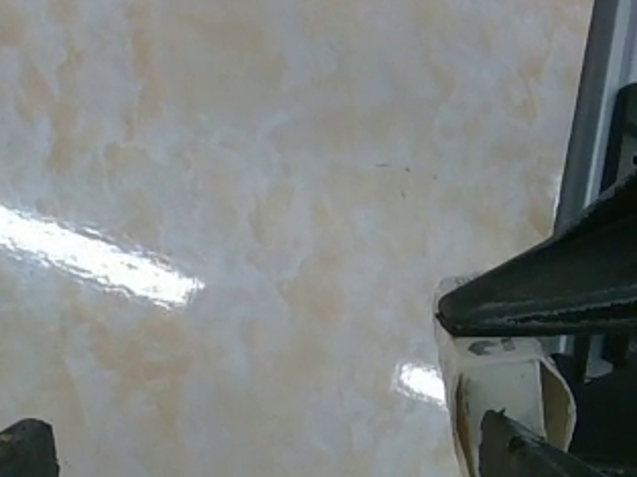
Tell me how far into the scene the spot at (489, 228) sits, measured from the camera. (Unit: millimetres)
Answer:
431 millimetres
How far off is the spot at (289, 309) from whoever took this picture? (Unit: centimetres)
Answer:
35.4 centimetres
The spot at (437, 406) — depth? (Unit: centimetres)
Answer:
39.2 centimetres
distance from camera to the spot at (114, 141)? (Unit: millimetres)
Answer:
322 millimetres
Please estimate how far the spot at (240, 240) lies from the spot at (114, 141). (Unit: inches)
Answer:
2.7 inches
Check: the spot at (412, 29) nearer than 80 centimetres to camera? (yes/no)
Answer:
yes
